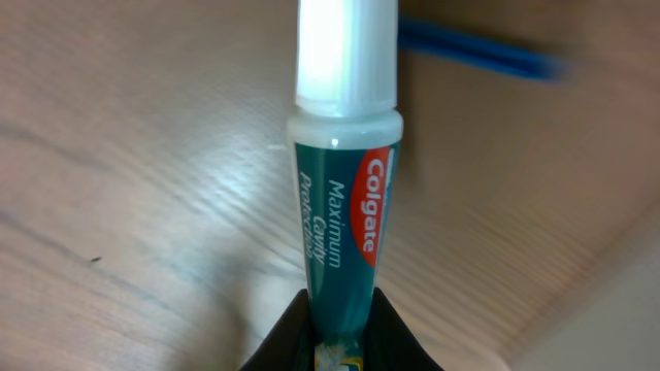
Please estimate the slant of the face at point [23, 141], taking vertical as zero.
90°
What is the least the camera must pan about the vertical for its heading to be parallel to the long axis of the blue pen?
76°
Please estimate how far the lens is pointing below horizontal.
69°
